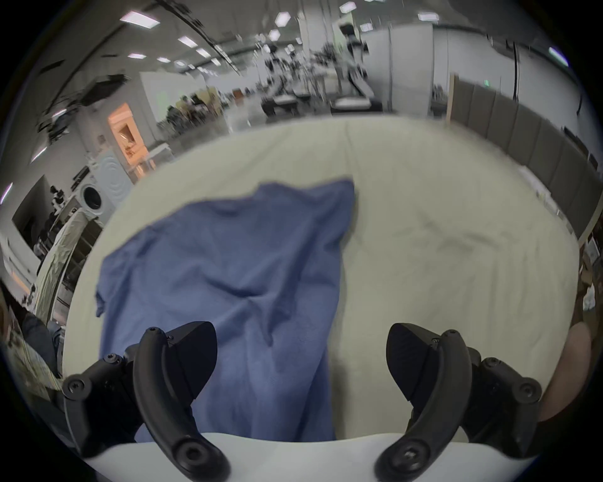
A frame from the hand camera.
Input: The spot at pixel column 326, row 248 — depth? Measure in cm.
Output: 21.4 cm, roughly.
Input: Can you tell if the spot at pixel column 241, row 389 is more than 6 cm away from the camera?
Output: Yes.
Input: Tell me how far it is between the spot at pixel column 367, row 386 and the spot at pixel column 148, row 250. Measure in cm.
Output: Close to 40.1 cm.
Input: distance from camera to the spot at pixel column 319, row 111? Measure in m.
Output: It's 2.757 m away.
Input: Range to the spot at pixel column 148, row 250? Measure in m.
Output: The spot at pixel column 148, row 250 sits about 0.264 m away.
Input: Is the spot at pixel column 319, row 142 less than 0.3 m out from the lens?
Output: No.
